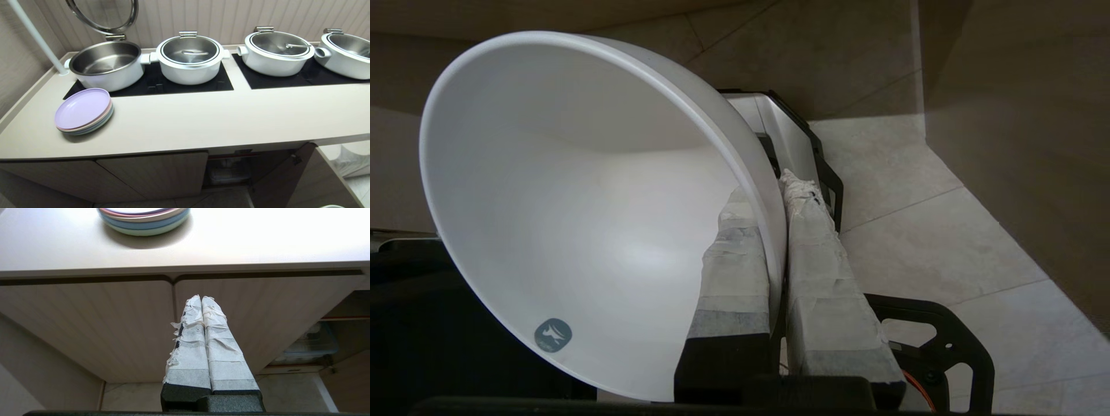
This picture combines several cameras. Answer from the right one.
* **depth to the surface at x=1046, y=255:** 341 millimetres
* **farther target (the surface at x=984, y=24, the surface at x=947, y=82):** the surface at x=947, y=82
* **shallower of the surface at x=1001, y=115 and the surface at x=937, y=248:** the surface at x=1001, y=115
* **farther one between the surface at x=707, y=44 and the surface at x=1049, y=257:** the surface at x=707, y=44
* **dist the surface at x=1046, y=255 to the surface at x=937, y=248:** 815 millimetres
